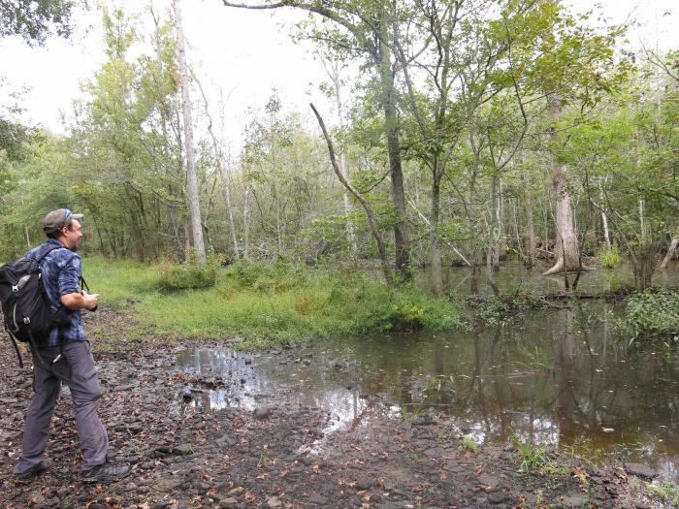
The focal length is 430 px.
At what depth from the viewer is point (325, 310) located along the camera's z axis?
9461mm

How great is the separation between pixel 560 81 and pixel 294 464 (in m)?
8.38

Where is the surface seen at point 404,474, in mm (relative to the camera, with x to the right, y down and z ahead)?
(507, 1705, 3301)

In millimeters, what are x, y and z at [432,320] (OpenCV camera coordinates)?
(1948, 1387, 8961)

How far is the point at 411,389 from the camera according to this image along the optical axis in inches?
221

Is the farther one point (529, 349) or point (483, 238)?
point (483, 238)

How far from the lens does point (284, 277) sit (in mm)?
11906

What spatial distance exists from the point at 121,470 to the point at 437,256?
323 inches

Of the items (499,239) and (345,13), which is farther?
(499,239)

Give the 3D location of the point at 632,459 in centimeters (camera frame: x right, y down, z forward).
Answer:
(258, 180, 375)

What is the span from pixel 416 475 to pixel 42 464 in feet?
9.34

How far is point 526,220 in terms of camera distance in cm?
2641

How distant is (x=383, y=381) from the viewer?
5.96 meters

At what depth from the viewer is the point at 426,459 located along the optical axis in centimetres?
356

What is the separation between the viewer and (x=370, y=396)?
5.36 metres

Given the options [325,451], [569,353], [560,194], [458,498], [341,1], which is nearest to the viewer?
[458,498]

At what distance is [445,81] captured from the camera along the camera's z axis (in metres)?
9.16

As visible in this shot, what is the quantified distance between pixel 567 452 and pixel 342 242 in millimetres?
7984

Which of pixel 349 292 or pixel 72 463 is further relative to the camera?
pixel 349 292

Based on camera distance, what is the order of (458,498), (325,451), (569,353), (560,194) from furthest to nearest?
(560,194) > (569,353) > (325,451) > (458,498)

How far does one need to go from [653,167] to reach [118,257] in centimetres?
2948

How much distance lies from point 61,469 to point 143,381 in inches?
98.5

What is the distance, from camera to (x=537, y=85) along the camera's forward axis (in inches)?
333
